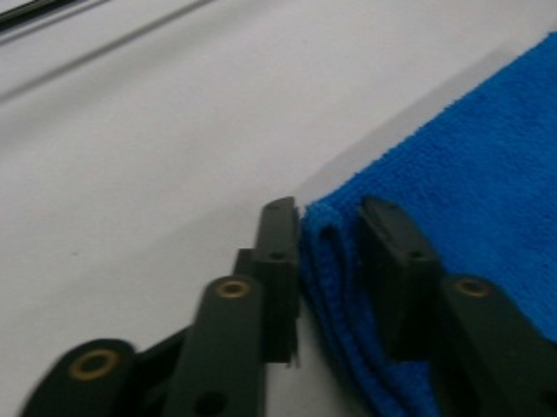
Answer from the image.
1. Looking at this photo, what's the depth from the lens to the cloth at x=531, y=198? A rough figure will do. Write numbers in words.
one hundred fourteen millimetres
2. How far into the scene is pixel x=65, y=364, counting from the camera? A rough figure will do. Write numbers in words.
fifty-six millimetres
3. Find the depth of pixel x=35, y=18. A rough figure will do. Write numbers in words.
one hundred thirty-two millimetres
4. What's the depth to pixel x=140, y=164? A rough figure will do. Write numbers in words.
one hundred eighteen millimetres
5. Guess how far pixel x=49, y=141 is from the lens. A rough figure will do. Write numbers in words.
one hundred seventeen millimetres
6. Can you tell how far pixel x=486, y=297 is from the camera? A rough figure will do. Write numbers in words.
sixty-four millimetres
